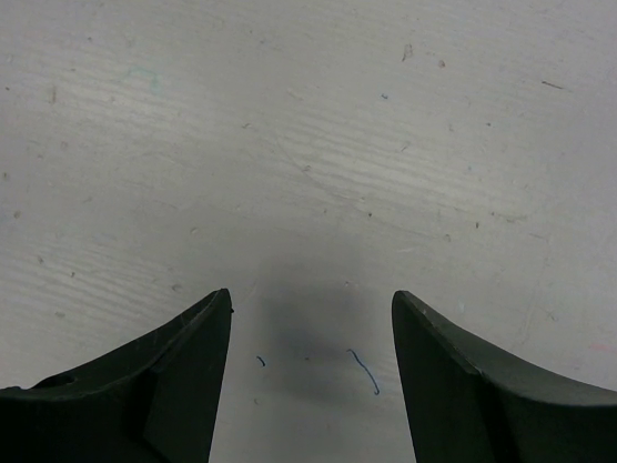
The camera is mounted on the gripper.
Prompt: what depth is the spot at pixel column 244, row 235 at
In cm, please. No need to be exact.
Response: 18 centimetres.

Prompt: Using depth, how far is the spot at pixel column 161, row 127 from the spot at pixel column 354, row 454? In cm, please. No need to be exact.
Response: 16 centimetres.

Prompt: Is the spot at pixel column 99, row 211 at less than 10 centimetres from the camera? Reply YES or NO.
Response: NO.

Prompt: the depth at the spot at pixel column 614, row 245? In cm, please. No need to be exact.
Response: 19 centimetres.

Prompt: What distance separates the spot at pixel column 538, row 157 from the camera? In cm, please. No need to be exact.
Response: 18 centimetres.

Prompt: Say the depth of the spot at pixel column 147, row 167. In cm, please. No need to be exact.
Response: 18 centimetres.

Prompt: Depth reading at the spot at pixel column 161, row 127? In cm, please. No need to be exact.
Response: 18 centimetres.

